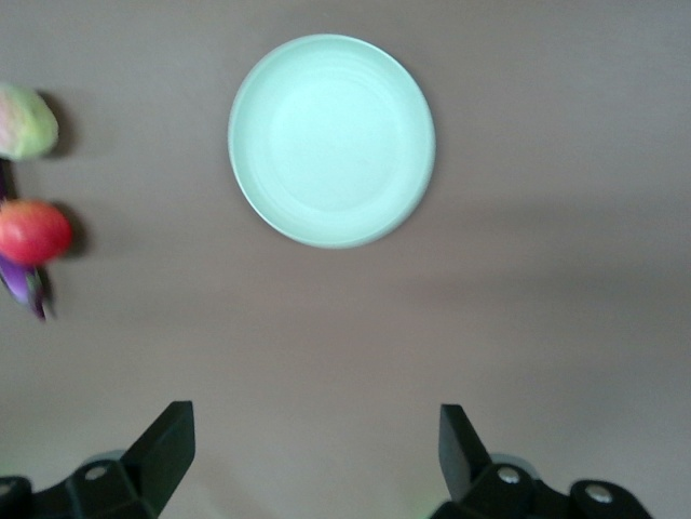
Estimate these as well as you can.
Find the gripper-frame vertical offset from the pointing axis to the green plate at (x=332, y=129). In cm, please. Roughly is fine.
up: 17

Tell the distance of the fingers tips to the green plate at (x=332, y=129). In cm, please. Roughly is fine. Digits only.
37

